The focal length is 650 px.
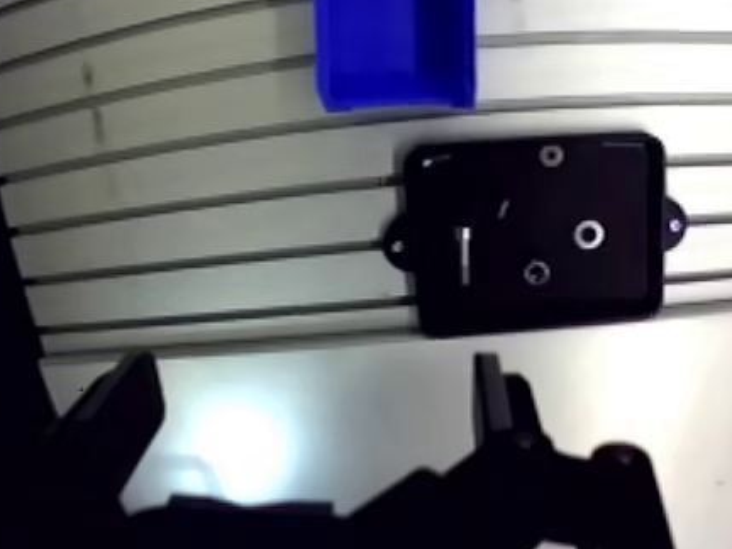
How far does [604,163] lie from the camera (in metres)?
0.469

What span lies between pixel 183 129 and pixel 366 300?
0.205 m

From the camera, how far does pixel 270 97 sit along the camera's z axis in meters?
0.484

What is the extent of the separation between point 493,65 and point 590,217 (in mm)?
140

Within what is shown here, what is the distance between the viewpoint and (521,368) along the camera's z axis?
0.525 metres

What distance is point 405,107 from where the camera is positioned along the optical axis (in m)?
0.474

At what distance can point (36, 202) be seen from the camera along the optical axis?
533mm

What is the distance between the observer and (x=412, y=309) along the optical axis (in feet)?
1.743

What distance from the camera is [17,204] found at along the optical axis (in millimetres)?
535

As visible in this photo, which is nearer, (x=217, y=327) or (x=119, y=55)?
(x=119, y=55)

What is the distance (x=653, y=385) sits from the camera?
1.709 ft

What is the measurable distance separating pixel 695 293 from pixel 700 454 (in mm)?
165

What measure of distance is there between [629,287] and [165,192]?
0.389 metres

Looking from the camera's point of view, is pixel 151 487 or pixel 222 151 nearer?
pixel 222 151

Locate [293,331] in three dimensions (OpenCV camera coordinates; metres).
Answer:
(-0.061, 0.048, 0.549)

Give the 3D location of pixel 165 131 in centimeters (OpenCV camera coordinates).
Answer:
(-16.3, -11.5, 50.0)

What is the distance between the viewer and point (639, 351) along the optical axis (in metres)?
0.512

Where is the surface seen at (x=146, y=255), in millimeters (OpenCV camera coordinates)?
(-189, -17, 538)

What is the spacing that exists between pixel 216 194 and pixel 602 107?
31.1 centimetres

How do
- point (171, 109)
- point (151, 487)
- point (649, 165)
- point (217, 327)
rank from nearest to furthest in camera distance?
point (649, 165) < point (171, 109) < point (217, 327) < point (151, 487)

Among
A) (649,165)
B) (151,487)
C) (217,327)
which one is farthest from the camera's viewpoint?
(151,487)

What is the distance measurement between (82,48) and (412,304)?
0.355 m

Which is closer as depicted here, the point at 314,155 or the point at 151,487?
the point at 314,155
